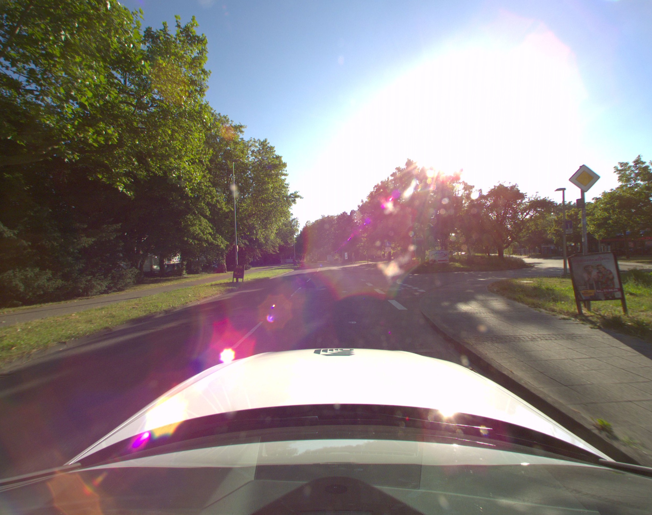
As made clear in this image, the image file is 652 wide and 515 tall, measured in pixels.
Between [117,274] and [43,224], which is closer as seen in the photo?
[43,224]

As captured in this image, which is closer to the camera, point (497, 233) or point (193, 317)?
point (193, 317)

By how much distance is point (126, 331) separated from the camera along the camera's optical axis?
20.2 feet

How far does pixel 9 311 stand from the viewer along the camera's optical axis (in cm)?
881

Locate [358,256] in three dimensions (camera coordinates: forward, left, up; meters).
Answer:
(64.90, -7.29, 0.00)

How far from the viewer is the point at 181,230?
20402 mm

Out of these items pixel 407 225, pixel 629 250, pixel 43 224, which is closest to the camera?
pixel 43 224

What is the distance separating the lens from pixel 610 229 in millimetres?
25637

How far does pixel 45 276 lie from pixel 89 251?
12.4 ft

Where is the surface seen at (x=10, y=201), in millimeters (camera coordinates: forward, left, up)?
(10420, 13676, 2305)

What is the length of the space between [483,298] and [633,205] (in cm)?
2814

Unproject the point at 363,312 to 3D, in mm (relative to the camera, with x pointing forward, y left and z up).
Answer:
(6684, -891, -1533)

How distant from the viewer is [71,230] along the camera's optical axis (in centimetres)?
1271

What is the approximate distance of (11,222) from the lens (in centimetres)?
1150

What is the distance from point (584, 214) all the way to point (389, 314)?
129 feet

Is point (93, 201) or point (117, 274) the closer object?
point (93, 201)

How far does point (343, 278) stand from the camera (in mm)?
18517

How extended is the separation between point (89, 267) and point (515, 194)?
36.9m

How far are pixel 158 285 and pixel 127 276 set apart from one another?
4483 millimetres

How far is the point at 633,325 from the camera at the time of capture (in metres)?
3.99

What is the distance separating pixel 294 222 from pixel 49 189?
6136 cm

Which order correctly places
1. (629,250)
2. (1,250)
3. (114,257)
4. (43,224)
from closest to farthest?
(1,250)
(43,224)
(114,257)
(629,250)

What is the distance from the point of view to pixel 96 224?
15.7m
